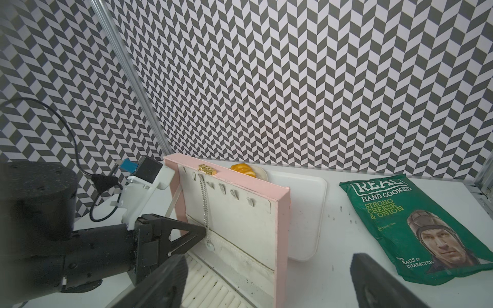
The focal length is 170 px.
Estimate how much forward motion is left before the fingertips come level with the green crisp bag at pixel column 434, row 251. (Unit: cm) Round it. Digits only.
15

Is the tool tip left of the green crisp bag at pixel column 434, row 251?
Yes

